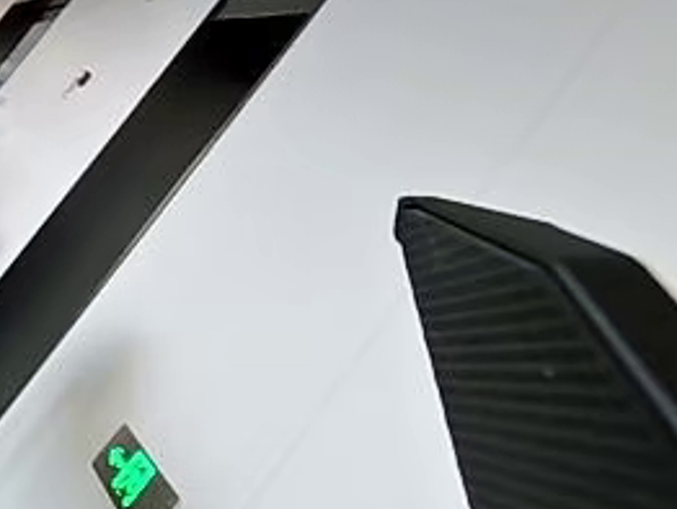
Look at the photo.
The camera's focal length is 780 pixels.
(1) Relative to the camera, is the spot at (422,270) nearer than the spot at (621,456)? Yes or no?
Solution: No.
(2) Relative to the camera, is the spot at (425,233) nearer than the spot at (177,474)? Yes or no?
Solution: Yes.
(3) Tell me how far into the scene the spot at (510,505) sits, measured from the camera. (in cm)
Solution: 8.7 cm.
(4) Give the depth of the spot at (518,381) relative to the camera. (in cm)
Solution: 8.4 cm.
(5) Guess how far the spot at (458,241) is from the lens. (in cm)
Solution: 9.2 cm.
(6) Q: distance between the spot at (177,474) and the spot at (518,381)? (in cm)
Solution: 148.9 cm.
